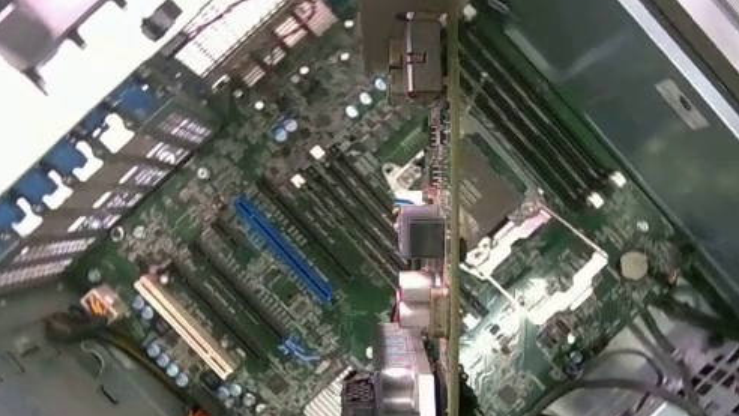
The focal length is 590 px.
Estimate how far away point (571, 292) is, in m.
0.350
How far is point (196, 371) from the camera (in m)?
0.394
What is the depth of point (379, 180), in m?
0.395
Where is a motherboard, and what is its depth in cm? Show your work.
Location: (251, 275)
Edge pixels: (180, 387), (529, 63)
Size in pixels = √((529 - 180)² + (387 - 63)²) = 476 px
Actual size ≈ 31.6 cm
Distance from the camera = focal length · actual size / size in pixels = 590 · 31.6 / 476 = 39.2 cm
